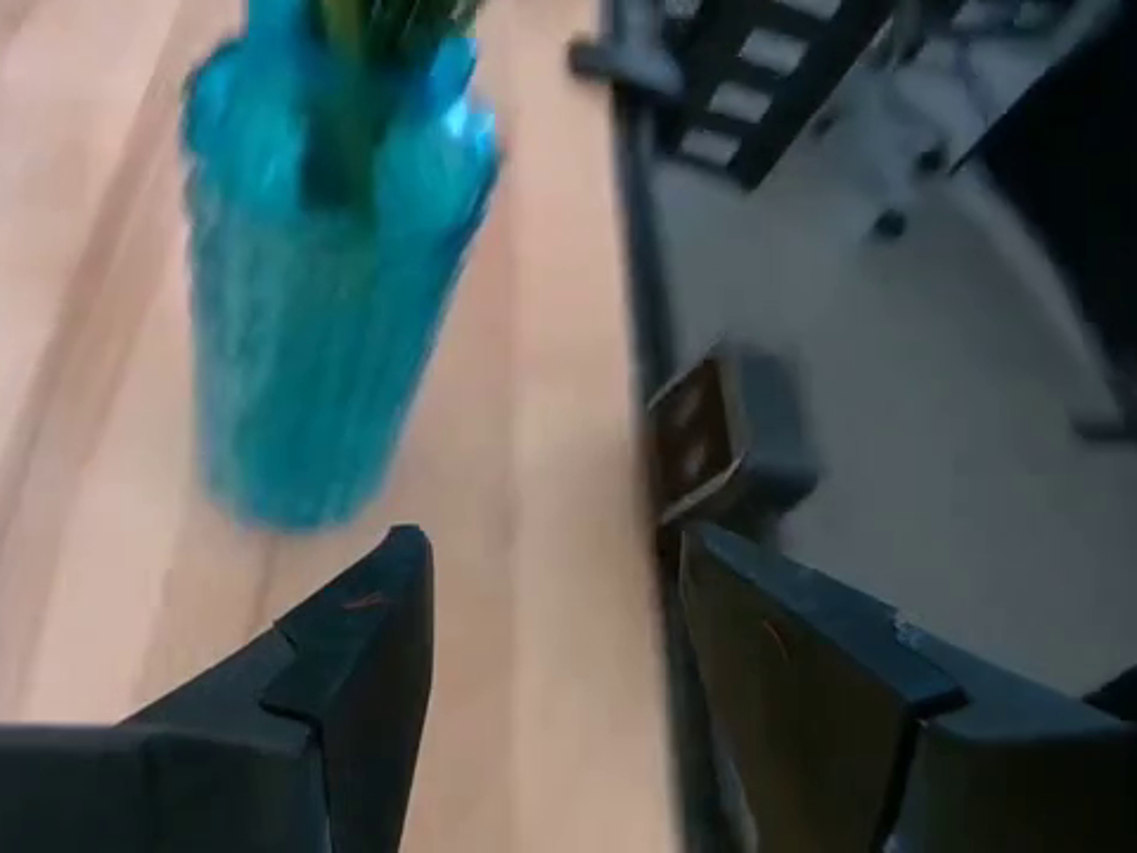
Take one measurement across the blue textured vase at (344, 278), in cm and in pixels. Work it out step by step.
Actual size ~ 4.5 cm
Edges: (194, 244), (446, 301)
Size in the image = sqrt((446 - 194)**2 + (301 - 244)**2) = 258 px
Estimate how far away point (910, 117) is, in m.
2.109
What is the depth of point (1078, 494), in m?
1.540
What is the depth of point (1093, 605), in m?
1.398
